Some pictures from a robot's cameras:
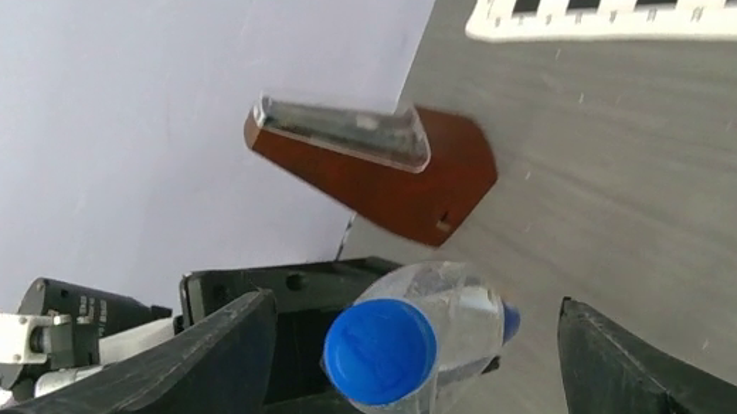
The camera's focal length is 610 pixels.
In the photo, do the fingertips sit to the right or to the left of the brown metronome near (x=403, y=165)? right
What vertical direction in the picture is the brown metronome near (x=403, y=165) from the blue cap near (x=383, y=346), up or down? up
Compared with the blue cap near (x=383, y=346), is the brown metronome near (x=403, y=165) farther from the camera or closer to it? farther
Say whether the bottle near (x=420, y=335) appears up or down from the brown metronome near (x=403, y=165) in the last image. down
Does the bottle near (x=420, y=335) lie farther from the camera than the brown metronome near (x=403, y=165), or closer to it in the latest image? closer
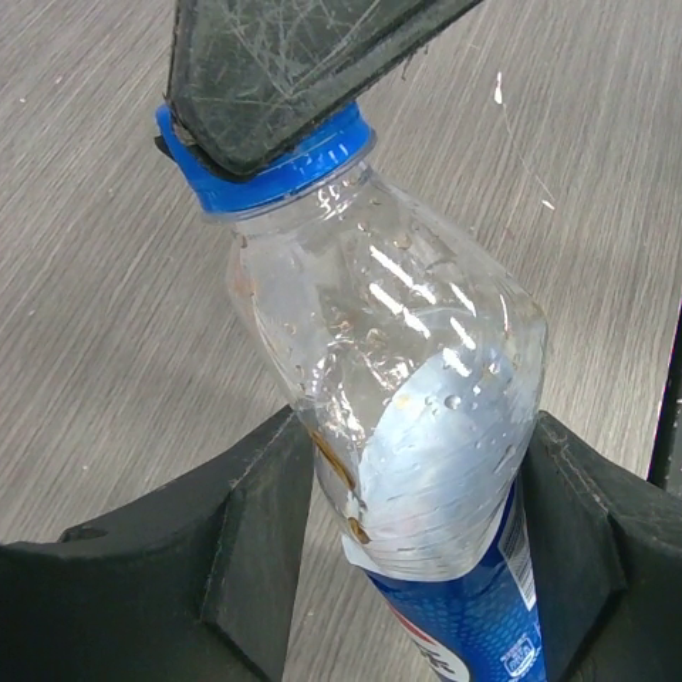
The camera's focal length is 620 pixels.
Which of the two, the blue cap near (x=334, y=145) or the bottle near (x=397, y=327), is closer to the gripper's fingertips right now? the bottle
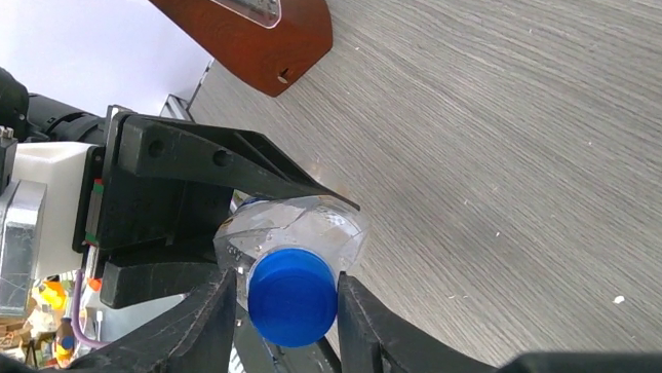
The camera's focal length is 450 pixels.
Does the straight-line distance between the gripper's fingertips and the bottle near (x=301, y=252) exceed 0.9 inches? nope
